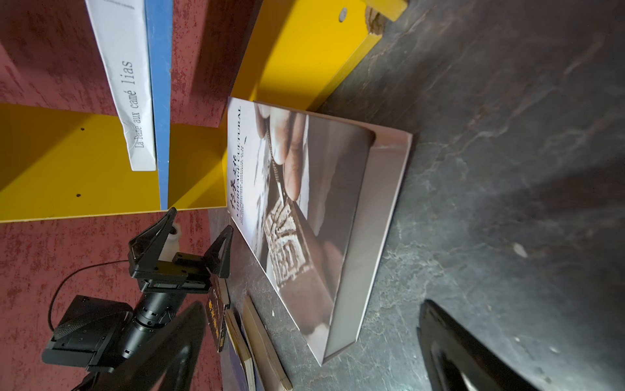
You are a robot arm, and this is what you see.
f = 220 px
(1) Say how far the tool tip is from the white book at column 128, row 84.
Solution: 19cm.
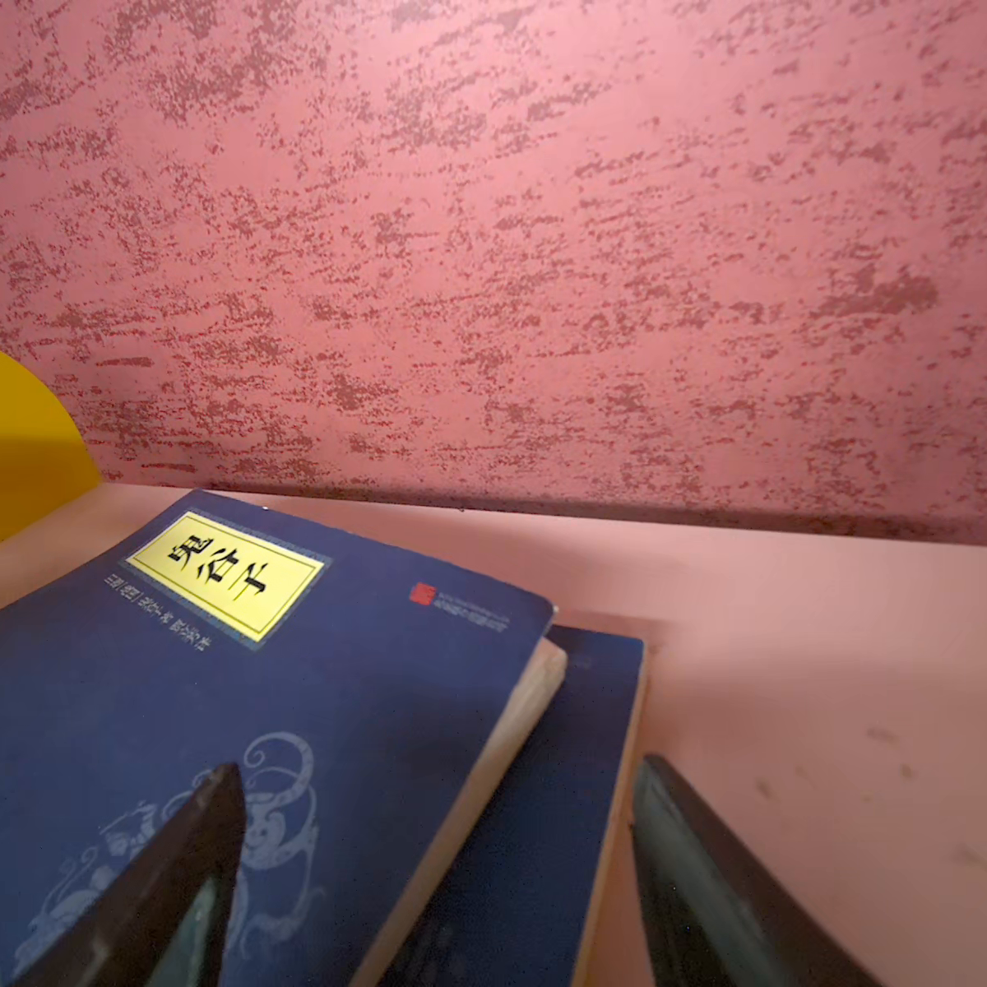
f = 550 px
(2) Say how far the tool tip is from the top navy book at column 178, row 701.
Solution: 10cm.
